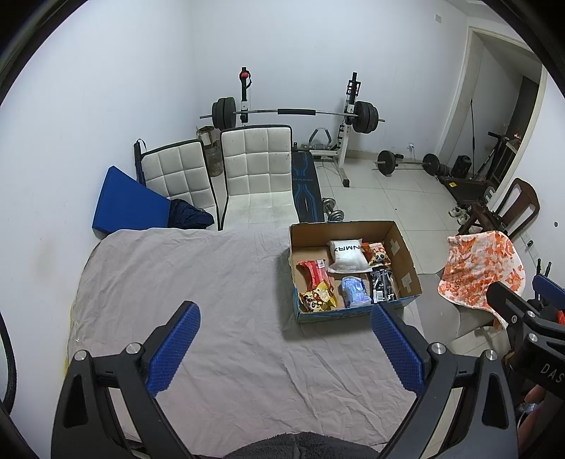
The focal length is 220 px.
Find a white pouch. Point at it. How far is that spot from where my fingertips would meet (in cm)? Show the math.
Where the fingertips would meet: pixel (284, 295), depth ≈ 13.1 cm
White pouch: pixel (348, 256), depth ≈ 59.4 cm
Ahead = object depth - fingertip depth = 59.4 - 13.1 = 46.3 cm
Right of the fingertips ≈ 17.8 cm
Down from the fingertips ≈ 1.4 cm
Distance = √(ahead² + right² + down²) = √(46.3² + 17.8² + 1.4²) = 49.6 cm
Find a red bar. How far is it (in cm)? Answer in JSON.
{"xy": [314, 273], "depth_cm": 58.4}
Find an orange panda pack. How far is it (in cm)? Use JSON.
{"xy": [377, 254], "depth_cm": 59.9}
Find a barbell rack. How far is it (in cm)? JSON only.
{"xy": [292, 112], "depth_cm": 165.7}
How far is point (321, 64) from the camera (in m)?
1.526
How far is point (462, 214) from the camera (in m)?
1.793
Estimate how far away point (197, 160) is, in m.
1.020
